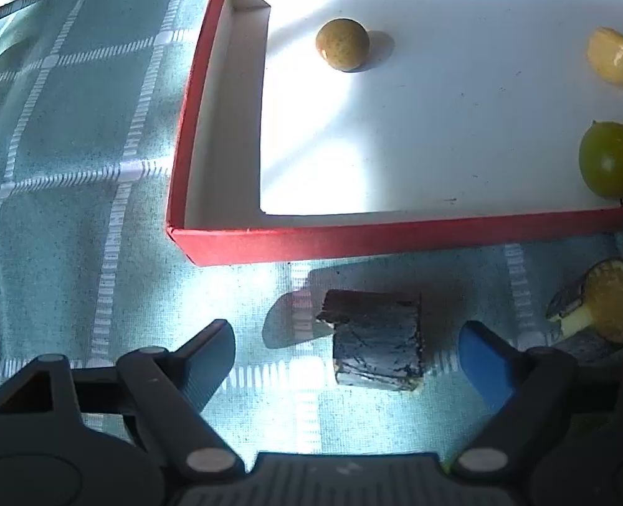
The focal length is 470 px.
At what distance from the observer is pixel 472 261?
0.610 ft

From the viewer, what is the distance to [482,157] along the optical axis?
20.3cm

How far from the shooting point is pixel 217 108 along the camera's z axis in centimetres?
22.9

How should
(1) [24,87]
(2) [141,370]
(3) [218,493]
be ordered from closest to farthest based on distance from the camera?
(3) [218,493] < (2) [141,370] < (1) [24,87]

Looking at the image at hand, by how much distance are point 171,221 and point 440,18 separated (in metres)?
0.20

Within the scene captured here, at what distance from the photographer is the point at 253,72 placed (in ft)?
0.79

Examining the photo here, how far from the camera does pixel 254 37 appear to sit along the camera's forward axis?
252 mm

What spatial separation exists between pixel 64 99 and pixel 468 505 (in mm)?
297

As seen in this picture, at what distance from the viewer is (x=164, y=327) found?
0.618ft

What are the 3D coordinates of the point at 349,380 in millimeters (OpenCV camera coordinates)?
(12, 43, 153)

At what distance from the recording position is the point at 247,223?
7.91 inches

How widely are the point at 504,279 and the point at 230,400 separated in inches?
4.76

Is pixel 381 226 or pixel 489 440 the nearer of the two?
pixel 489 440

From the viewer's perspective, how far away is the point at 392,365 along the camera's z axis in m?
0.15

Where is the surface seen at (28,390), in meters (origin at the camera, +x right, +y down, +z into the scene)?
(-0.058, 0.029, 0.080)

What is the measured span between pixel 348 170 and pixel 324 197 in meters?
0.02

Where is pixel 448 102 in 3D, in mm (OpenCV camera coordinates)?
(68, -75, 217)

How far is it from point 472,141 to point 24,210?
238 mm

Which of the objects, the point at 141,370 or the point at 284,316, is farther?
the point at 284,316

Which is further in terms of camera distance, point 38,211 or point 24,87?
point 24,87

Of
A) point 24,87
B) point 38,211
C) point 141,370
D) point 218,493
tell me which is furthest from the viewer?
point 24,87

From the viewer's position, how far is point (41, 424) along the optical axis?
0.07 metres

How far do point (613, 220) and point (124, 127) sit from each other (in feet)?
0.81
